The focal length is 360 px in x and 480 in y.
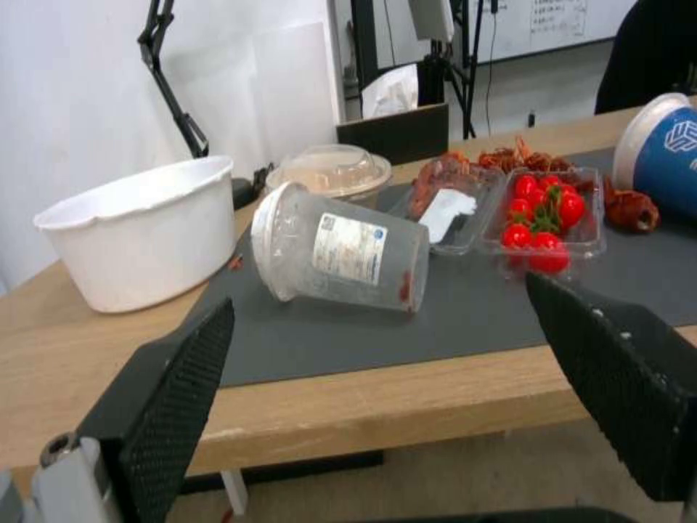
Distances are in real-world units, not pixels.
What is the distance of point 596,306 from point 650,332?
0.039 ft

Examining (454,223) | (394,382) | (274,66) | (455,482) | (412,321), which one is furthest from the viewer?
(455,482)

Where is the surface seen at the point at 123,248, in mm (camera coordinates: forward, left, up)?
(373, 234, 13)

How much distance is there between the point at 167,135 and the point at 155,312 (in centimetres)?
53.6

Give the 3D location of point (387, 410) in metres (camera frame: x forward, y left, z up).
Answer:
(0.233, -0.027, -0.071)

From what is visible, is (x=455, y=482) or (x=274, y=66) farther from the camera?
(x=455, y=482)

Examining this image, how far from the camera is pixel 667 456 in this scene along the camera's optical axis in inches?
2.67

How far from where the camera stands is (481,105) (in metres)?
2.784

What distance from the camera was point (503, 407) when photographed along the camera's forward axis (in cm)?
22.4

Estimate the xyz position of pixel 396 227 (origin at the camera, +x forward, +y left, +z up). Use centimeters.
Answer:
(29.6, -4.1, 2.3)

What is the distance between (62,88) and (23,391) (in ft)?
2.270

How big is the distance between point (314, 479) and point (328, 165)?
939mm

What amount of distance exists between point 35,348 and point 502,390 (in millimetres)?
465

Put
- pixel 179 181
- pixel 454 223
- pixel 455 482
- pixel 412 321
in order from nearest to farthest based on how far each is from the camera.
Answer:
pixel 412 321 < pixel 454 223 < pixel 179 181 < pixel 455 482

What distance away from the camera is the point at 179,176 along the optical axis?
0.554m

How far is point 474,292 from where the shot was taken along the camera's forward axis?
32.1cm

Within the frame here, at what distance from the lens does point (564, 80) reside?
2751 millimetres

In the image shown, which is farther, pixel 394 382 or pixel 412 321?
pixel 412 321

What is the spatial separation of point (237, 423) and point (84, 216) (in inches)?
15.18

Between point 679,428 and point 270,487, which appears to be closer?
point 679,428

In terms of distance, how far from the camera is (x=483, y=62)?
2514 millimetres

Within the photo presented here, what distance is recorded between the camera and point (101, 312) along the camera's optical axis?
1.394 ft

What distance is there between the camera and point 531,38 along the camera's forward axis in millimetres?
2462
